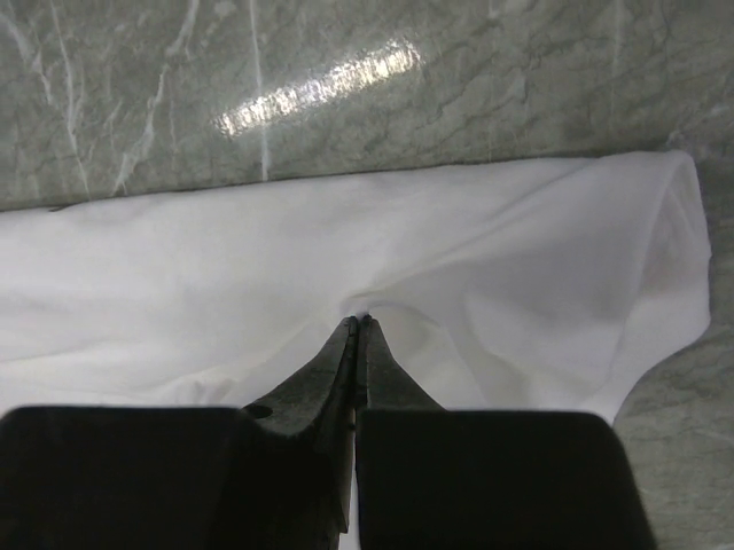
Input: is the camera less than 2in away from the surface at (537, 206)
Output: Nope
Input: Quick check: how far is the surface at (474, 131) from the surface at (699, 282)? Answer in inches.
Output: 3.5in
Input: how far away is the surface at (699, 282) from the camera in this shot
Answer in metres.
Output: 0.148m
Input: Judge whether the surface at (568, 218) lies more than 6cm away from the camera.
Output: Yep
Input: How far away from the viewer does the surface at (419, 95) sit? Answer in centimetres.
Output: 15.7cm
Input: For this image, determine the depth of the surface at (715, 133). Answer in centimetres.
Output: 13.5cm
